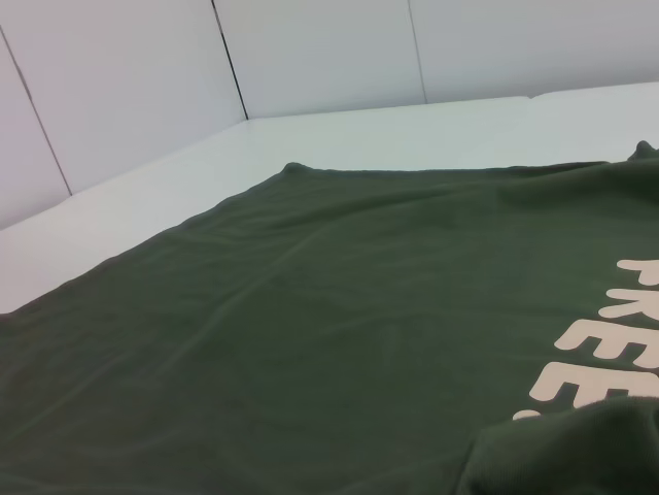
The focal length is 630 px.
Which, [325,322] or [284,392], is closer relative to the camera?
[284,392]

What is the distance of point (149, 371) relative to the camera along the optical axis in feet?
1.37

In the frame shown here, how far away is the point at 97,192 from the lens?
964mm

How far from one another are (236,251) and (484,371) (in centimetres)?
30.8

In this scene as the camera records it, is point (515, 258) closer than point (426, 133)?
Yes

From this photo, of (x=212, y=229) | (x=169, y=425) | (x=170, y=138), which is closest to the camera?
(x=169, y=425)

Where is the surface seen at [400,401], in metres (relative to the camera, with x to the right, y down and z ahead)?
(0.040, 0.077, 0.324)

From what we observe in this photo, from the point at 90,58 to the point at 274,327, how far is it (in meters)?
0.75

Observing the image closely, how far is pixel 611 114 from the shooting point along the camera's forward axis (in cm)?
69.0

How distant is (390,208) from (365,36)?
54.7 cm

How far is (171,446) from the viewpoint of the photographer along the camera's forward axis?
33.9 centimetres

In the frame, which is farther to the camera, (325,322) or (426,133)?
(426,133)

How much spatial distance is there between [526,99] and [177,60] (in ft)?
1.99

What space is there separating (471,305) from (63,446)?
0.26m

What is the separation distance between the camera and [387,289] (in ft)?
1.43

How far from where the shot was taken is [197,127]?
115.0 centimetres

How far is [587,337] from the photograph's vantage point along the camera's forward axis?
33.3cm

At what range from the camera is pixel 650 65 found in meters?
0.80

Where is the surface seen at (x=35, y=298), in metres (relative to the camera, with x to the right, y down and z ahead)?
(-0.276, 0.045, 0.609)

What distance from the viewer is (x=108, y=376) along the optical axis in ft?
1.40

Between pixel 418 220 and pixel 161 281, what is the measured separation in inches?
9.15

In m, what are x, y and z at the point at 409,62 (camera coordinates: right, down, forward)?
(0.136, -0.299, 0.994)

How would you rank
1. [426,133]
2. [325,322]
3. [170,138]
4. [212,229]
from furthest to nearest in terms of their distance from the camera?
[170,138] > [426,133] > [212,229] > [325,322]
